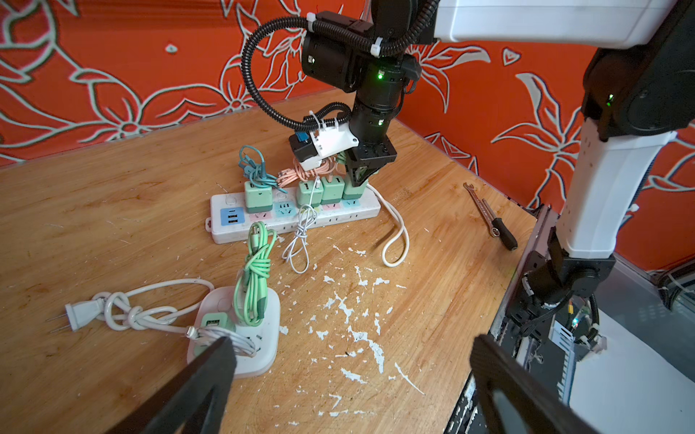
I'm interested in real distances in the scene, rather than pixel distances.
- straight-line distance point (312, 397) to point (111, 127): 60 cm
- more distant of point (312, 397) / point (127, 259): point (127, 259)
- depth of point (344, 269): 42 cm
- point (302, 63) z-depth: 30 cm
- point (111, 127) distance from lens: 49 cm
